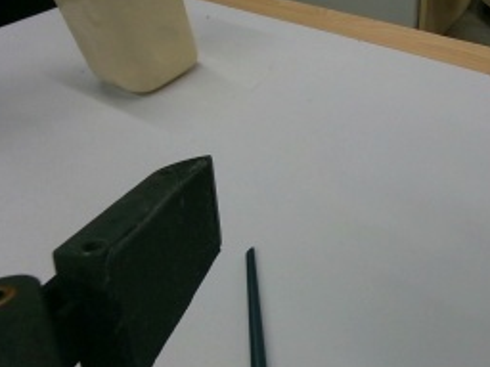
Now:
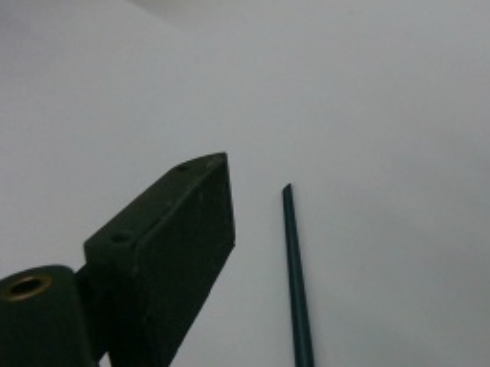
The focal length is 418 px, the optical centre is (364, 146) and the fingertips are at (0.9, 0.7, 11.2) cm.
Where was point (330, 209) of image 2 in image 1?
[290, 267]
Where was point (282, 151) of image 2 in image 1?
[248, 221]
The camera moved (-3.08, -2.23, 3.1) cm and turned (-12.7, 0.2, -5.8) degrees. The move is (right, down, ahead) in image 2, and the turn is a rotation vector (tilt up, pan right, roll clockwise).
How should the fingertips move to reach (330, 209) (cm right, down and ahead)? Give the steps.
Match in image 1: (290, 267)
Lens distortion: small
Without the rotation = (290, 267) rotated by (12.7, -0.2, 5.8) degrees = (284, 164)
Parallax in x = 284 - 330 = -46 px
Pixels from centre = 284 - 364 = -80 px
Depth = (focal length * move right - pixels from centre * move ahead) / parallax = (418 * (-3.08) - (-80) * 3.1) / (-46) = (-1287.44 - (-248)) / (-46) = -1039.44 / (-46) = 22.6 cm
Right of the camera = (x - centre x) * depth / focal length = (330 - 364) * 22.6 / 418 = -1.8 cm
Down from the camera = (y - centre y) * depth / focal length = (209 - 146) * 22.6 / 418 = 3.4 cm
Offset = (right, down, depth) - fingertips = (-1.8, 3.4, 22.6) - (0.9, 0.7, 11.2) = (-2.7, 2.7, 11.4) cm
Is that point where the fingertips would close? no
